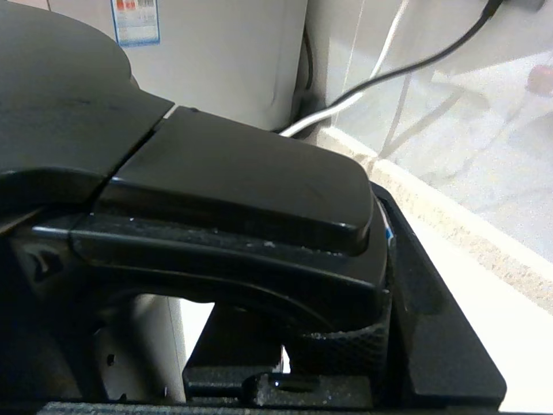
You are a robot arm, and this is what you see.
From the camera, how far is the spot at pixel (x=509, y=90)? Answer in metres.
0.39 m
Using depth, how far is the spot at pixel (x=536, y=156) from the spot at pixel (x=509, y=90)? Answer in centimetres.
8 cm
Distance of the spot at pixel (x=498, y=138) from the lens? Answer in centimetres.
41 cm
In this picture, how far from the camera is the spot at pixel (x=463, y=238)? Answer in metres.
0.47 m
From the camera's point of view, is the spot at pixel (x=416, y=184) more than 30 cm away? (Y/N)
Y
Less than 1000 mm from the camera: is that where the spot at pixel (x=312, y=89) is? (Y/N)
Y
